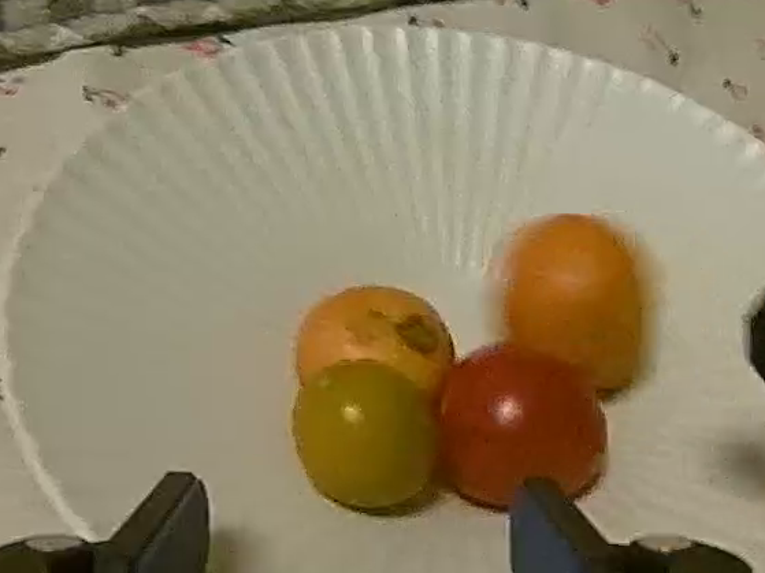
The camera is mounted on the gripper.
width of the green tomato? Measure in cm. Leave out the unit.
2.9

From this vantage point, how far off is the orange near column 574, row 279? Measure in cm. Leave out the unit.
23.0

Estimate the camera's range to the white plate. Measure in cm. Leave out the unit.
27.3

